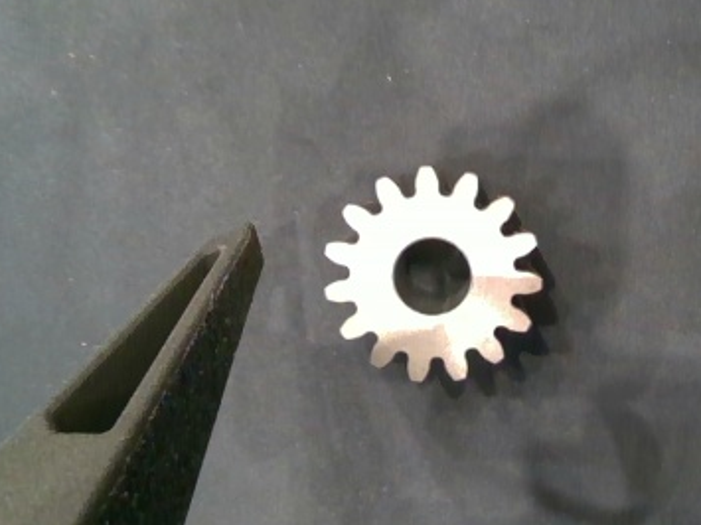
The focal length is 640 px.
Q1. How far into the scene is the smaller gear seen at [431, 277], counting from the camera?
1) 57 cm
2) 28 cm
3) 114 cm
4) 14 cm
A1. 4)

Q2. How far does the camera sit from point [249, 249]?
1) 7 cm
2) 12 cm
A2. 2)

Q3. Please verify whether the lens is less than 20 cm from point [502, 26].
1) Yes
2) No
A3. 1)

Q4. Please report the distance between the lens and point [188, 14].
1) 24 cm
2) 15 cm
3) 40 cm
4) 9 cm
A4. 2)

